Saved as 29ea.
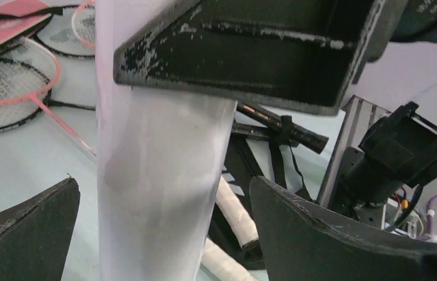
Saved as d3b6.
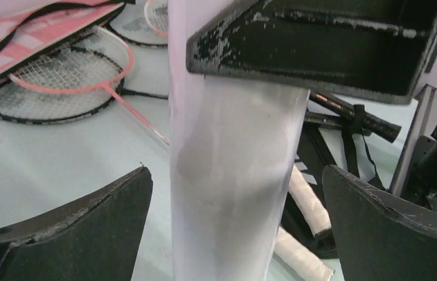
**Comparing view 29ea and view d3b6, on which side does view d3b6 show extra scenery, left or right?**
left

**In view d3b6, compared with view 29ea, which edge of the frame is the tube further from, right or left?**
left

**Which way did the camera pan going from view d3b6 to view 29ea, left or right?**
right

